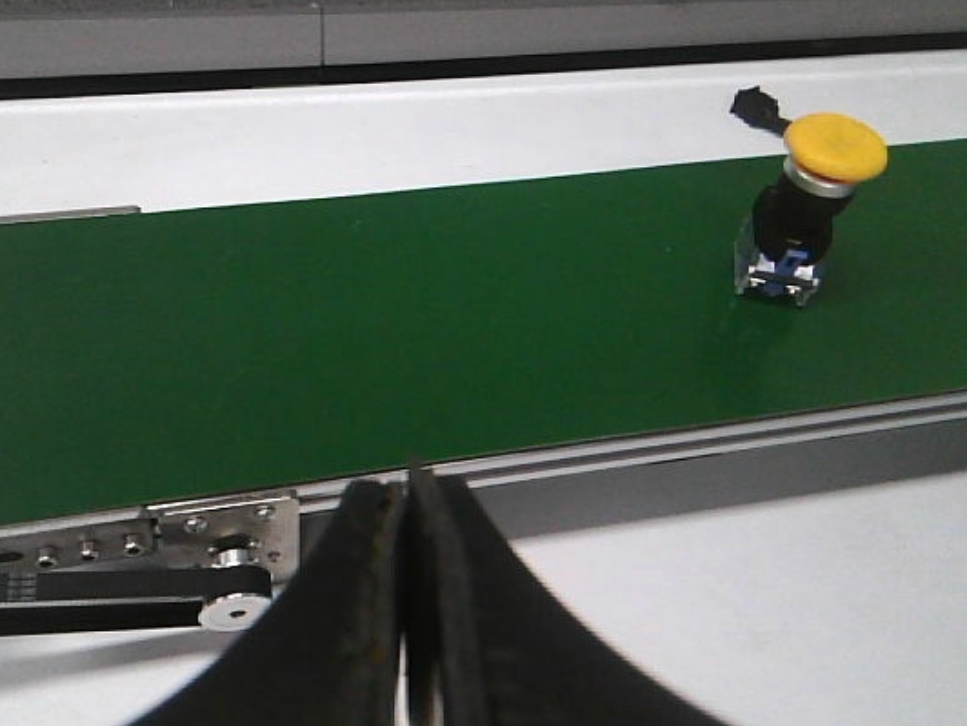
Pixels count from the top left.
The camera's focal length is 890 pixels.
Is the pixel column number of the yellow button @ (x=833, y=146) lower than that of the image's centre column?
no
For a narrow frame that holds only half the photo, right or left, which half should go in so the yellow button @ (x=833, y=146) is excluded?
left
